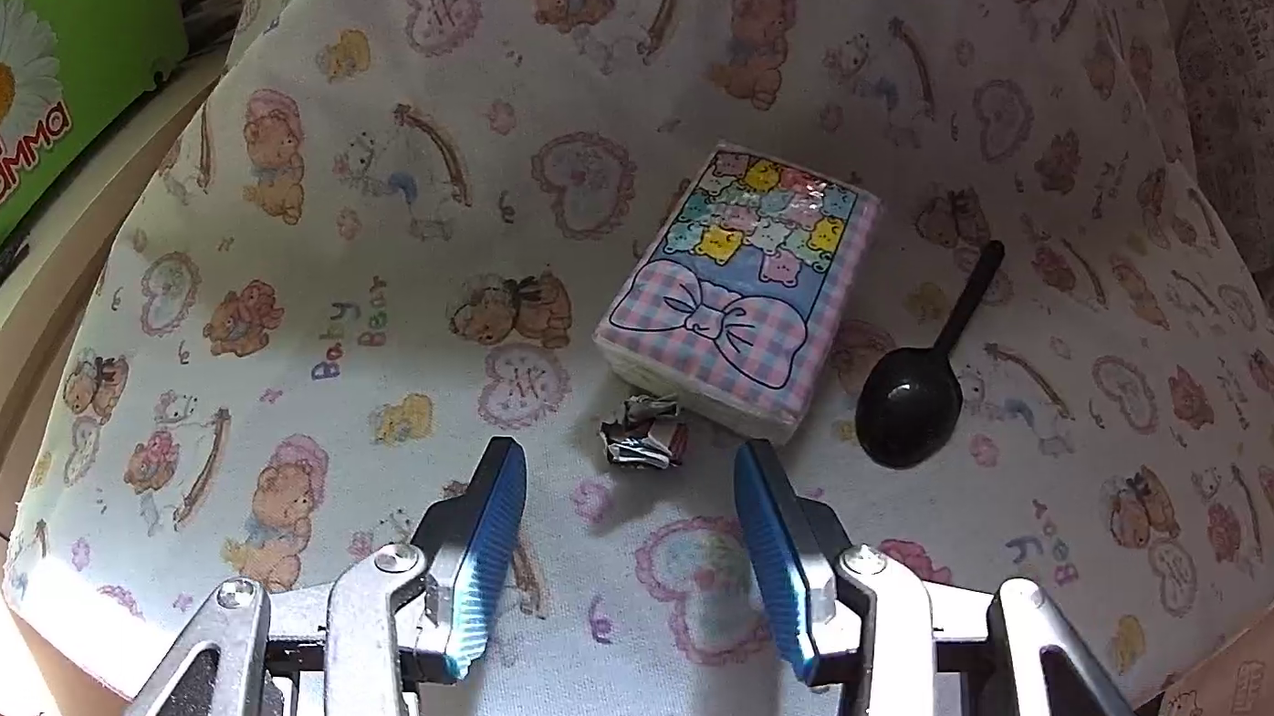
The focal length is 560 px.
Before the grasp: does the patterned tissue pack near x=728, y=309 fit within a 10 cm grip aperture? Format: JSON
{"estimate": true}
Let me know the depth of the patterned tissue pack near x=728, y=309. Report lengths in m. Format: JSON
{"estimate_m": 0.128}
